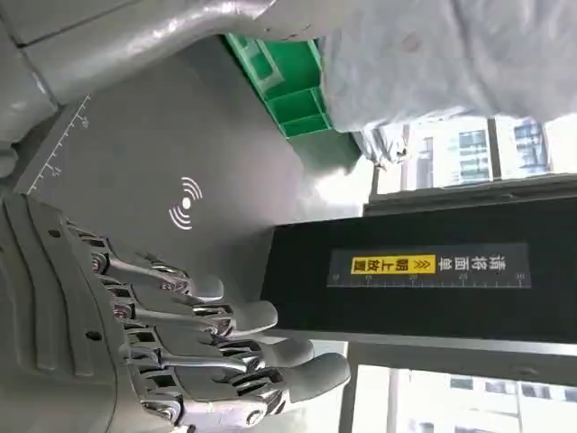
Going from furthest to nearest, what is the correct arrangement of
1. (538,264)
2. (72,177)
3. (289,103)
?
(289,103), (538,264), (72,177)

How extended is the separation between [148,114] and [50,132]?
3.85 inches

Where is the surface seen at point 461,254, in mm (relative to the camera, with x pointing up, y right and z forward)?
(-38, 172, 399)

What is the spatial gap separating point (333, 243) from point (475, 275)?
0.508 feet

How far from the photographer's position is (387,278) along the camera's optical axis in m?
0.418

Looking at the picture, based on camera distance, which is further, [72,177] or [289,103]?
[289,103]

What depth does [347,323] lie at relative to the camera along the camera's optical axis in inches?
16.00

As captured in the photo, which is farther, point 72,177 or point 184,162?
point 184,162

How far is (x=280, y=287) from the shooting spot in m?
0.462

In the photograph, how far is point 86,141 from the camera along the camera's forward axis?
0.912 ft

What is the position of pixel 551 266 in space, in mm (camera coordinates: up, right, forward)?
(-45, 234, 359)

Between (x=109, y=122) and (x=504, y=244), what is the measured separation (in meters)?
0.374

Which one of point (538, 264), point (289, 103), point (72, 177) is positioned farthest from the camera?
point (289, 103)

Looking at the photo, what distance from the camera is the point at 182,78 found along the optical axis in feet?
1.270

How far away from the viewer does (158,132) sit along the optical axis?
0.348 m

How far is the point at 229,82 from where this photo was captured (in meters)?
0.468

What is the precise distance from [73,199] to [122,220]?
0.044 metres

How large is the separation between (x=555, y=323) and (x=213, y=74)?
0.409 meters

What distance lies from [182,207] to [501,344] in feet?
1.022

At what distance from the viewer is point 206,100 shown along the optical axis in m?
0.420

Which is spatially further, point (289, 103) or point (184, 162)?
point (289, 103)

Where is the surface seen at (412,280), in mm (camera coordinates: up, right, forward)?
(-66, 126, 405)

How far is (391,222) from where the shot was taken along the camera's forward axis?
45.3cm
